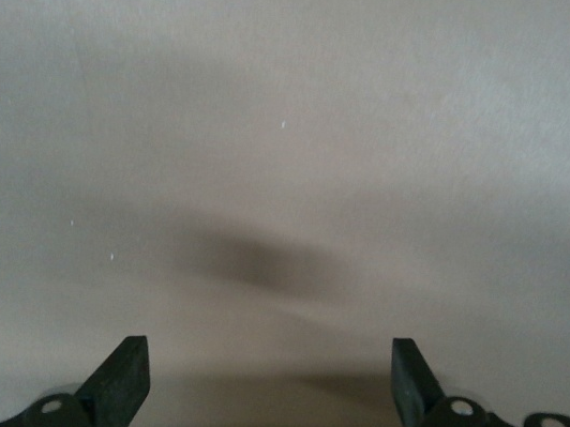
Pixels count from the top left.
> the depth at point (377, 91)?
Approximately 18.7 cm.
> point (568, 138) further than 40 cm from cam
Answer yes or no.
no
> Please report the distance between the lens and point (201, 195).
I'd say 20.3 cm.
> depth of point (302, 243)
Estimated at 20.9 cm.
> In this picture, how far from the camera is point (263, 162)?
I'd estimate 19.8 cm.
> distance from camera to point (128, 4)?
Maybe 18.0 cm.
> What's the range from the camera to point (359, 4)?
Roughly 17.7 cm.
